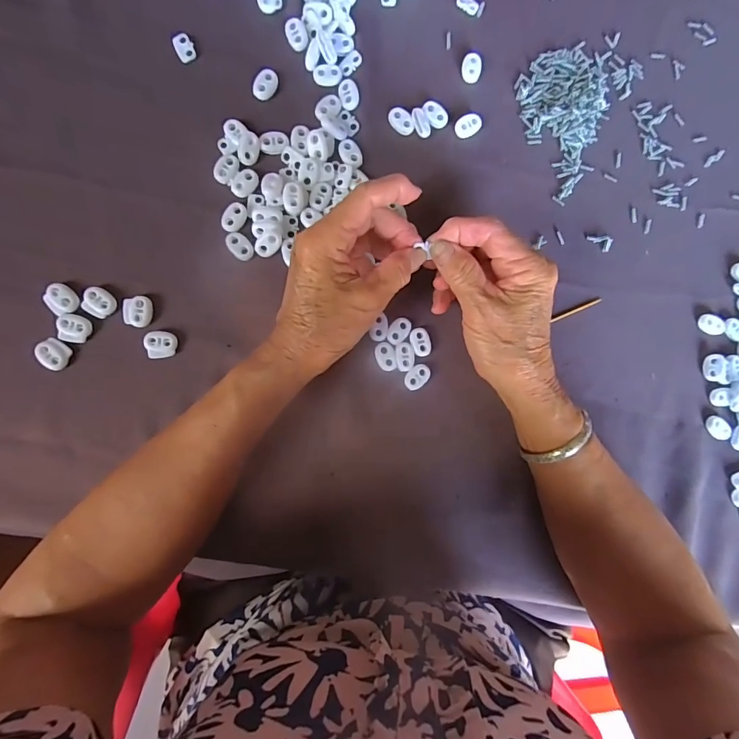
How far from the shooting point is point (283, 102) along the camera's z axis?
1.076 ft

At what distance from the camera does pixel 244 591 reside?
37.1cm

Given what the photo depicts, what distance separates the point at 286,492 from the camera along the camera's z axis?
0.319 metres

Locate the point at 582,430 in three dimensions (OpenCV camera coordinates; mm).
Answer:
(147, 42, 289)

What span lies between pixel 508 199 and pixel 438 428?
199mm

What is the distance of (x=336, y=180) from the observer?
0.328 metres

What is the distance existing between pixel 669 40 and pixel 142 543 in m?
0.580

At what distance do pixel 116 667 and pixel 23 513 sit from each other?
12.2cm

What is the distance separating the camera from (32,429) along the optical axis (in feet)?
0.966

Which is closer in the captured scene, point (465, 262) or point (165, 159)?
point (465, 262)

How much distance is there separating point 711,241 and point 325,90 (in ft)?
1.168

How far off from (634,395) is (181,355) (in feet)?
1.215

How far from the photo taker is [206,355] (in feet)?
1.025

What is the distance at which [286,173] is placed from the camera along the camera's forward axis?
0.327 m

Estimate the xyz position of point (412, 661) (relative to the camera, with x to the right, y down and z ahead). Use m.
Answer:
(0.024, 0.161, 0.228)

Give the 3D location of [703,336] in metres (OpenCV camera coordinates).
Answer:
(0.294, -0.029, 0.371)

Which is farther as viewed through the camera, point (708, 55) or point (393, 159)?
point (708, 55)

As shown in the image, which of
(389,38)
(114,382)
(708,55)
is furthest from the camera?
(708,55)

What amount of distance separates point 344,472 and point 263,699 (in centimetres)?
15.3

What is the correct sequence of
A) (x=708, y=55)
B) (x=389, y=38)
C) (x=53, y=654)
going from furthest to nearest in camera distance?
(x=708, y=55) → (x=389, y=38) → (x=53, y=654)

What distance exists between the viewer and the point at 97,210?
1.008 feet

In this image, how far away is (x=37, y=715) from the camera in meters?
0.184

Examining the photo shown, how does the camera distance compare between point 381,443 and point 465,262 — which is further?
point 381,443
